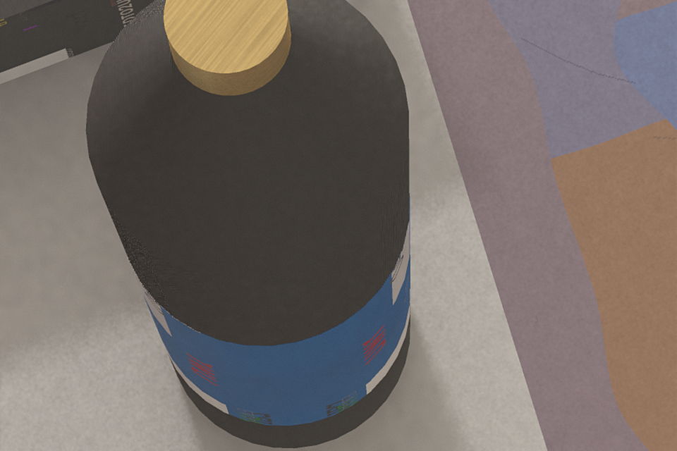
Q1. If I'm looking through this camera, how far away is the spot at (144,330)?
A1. 88.5 cm

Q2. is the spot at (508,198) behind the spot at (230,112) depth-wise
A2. Yep

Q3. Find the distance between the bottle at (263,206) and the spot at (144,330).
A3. 26.4 cm

